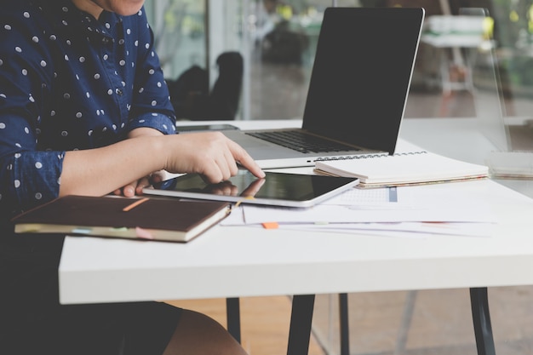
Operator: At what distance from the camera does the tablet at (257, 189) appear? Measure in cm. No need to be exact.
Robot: 105
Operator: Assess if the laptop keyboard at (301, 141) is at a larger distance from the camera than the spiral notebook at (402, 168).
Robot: Yes.
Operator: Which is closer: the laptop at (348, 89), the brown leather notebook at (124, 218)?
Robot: brown leather notebook
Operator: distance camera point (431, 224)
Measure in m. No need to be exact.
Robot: 0.97
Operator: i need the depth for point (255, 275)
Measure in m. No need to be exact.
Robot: 0.87
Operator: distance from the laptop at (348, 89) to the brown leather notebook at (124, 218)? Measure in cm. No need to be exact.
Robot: 59
